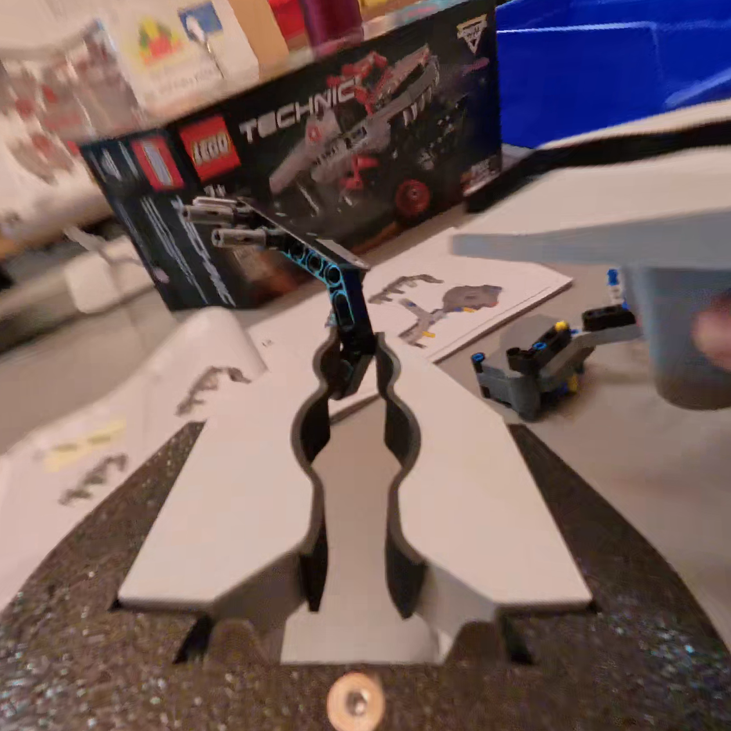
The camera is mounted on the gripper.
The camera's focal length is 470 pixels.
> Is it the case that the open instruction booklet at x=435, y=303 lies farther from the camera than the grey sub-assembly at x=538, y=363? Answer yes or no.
yes
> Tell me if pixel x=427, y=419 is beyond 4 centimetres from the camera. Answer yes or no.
yes
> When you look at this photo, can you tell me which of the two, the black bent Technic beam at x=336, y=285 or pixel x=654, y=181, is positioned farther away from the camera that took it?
the black bent Technic beam at x=336, y=285
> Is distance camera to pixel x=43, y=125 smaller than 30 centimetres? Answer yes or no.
no
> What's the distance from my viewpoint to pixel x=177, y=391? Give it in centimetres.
about 28.1 centimetres
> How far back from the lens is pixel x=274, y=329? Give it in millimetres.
about 340 millimetres
